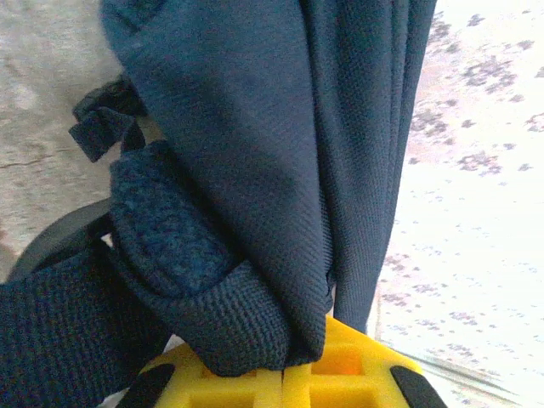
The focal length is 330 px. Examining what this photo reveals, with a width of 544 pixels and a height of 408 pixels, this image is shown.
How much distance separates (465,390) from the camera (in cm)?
74.9

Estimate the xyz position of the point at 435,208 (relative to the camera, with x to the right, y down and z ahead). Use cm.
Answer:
(26.0, 0.7, 51.9)

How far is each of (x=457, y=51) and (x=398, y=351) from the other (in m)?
0.74

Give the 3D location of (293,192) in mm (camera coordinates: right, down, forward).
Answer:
(5, -2, 64)

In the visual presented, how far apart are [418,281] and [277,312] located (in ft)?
2.18

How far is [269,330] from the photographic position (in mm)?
60

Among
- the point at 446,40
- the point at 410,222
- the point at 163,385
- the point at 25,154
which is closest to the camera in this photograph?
the point at 163,385

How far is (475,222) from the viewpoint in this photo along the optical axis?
1.639ft

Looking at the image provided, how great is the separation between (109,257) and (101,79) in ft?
0.50

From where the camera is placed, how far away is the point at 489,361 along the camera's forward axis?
0.70 meters

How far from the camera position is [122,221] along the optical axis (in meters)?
0.06

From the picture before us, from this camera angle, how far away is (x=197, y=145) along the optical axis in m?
0.07

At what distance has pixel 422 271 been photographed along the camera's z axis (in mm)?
623

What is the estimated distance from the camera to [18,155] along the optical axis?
0.15 metres

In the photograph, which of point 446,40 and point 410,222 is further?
point 410,222

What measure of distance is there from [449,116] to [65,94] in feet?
1.39

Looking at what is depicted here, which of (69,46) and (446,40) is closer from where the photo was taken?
(69,46)

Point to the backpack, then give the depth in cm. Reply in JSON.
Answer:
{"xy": [256, 127], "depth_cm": 6.5}
